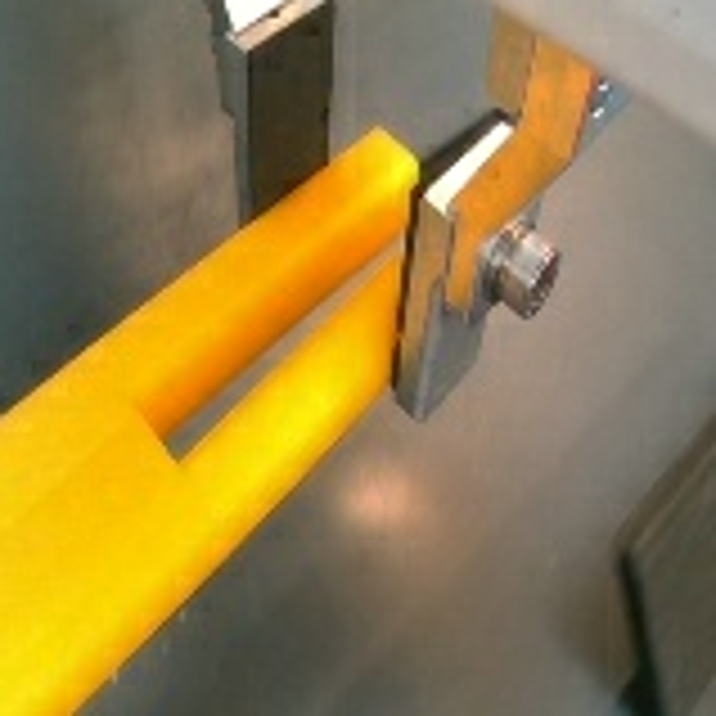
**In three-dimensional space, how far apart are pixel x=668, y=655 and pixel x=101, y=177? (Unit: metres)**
~0.173m

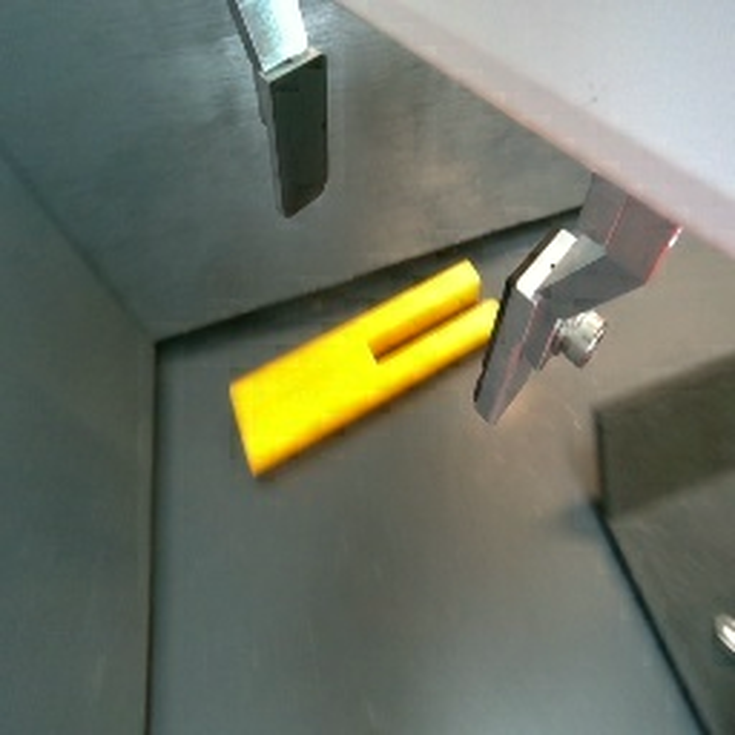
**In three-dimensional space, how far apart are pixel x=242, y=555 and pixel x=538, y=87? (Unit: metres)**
~0.194m

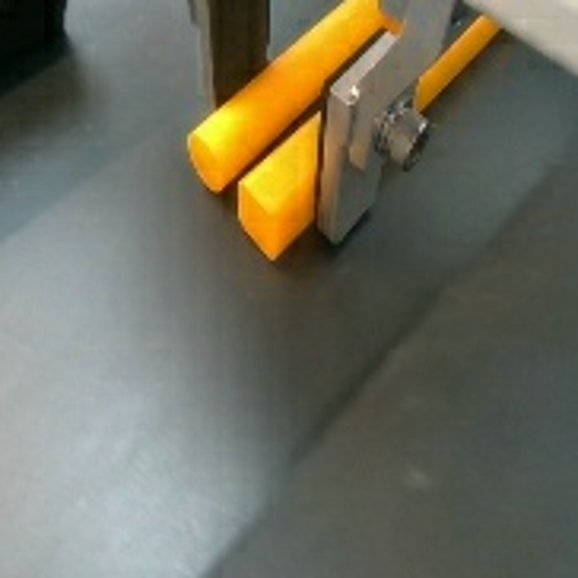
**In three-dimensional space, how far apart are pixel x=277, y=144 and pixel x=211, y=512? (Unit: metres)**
~0.086m

